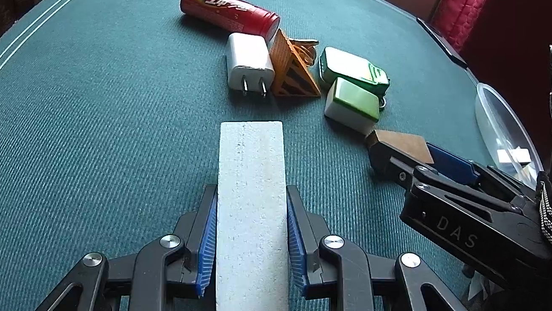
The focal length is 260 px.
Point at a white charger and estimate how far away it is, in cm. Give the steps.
Pixel: (248, 59)
Endpoints: (226, 64), (272, 64)
Size in pixels = 272 - 226 = 46 px
Actual size ≈ 3.0 cm
Distance = focal length · actual size / size in pixels = 260 · 3.0 / 46 = 17.0 cm
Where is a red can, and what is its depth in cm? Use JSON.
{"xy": [236, 15], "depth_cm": 20.9}
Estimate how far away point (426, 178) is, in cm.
10.9
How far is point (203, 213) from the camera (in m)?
0.096
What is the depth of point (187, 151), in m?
0.144
